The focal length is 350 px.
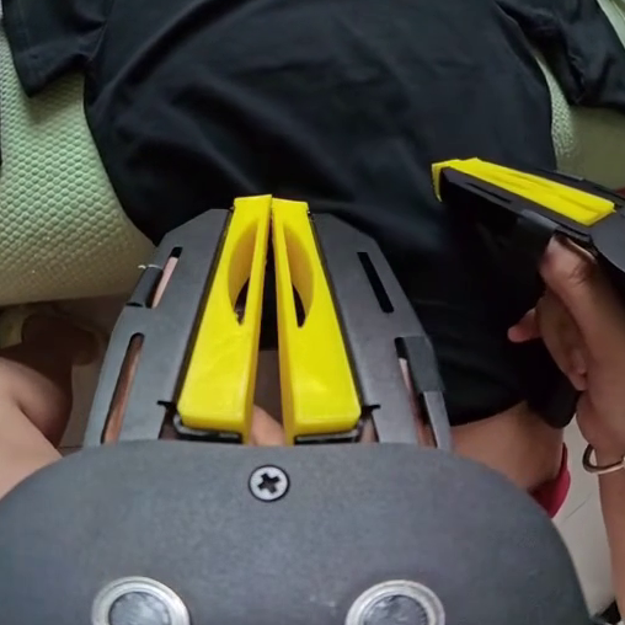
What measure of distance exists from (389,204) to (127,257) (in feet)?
0.791

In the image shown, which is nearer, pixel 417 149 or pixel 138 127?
pixel 138 127

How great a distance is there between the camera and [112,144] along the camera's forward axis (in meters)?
0.245

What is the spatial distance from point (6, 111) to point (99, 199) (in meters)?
0.159

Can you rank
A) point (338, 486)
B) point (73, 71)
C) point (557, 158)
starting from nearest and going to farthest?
point (338, 486)
point (73, 71)
point (557, 158)

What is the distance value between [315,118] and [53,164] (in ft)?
0.821

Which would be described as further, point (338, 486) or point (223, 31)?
point (223, 31)

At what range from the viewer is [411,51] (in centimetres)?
29.0

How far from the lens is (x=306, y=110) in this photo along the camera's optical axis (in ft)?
0.882

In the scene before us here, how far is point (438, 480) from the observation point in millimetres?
59

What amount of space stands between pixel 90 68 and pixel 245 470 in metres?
0.365

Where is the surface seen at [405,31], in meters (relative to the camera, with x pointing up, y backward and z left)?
(0.304, -0.293, -0.116)

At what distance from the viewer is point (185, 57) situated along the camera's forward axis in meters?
0.250

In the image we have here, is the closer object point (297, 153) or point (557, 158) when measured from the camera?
point (297, 153)

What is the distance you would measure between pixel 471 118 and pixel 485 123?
17 mm

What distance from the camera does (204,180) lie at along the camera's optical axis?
25.8 centimetres

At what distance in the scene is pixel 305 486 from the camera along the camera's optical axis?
57 millimetres

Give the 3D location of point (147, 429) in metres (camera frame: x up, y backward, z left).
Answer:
(-0.025, -0.064, 0.032)

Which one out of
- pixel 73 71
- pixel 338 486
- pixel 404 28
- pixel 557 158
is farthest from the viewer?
pixel 557 158

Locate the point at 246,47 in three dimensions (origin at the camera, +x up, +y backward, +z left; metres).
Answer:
(0.253, -0.262, 0.061)

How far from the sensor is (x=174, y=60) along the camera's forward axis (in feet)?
0.814

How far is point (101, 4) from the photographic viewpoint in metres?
0.223

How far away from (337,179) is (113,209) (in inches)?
7.84
